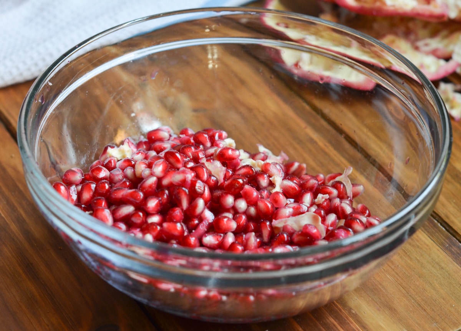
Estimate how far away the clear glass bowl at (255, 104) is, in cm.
52.1
